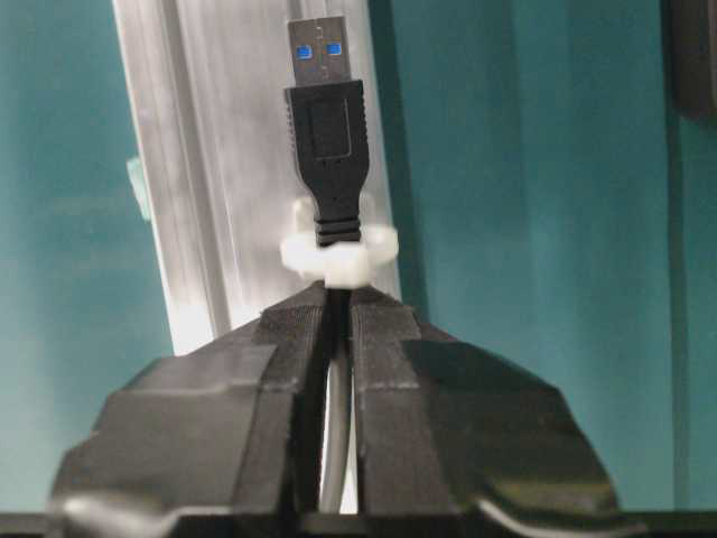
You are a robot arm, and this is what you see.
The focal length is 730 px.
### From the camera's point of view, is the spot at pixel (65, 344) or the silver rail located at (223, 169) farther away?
the spot at pixel (65, 344)

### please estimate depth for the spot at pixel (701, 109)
20.2 centimeters

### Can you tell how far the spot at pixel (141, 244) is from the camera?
20.6 centimeters

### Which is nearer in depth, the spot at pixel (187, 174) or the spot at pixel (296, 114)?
the spot at pixel (296, 114)

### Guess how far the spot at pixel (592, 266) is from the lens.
22.3 centimeters

